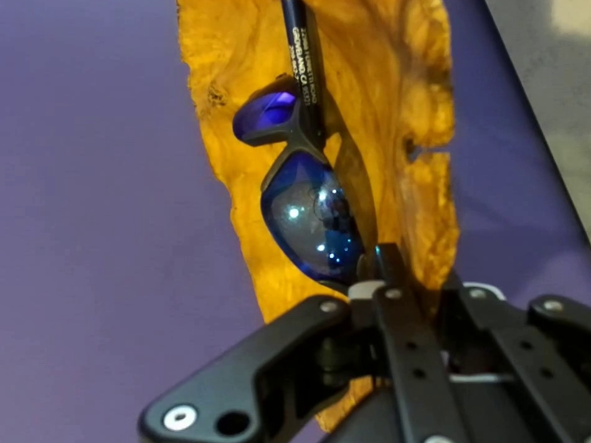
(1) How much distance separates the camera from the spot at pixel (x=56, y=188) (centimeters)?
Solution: 40.4 cm
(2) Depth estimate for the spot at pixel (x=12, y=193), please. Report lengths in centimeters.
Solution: 40.0 cm
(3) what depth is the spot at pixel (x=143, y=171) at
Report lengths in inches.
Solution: 16.2 in
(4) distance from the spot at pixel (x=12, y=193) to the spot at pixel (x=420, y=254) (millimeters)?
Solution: 384 mm
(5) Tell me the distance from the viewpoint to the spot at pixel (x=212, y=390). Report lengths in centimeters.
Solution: 9.2 cm
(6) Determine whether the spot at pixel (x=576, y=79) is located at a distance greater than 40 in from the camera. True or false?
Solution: false
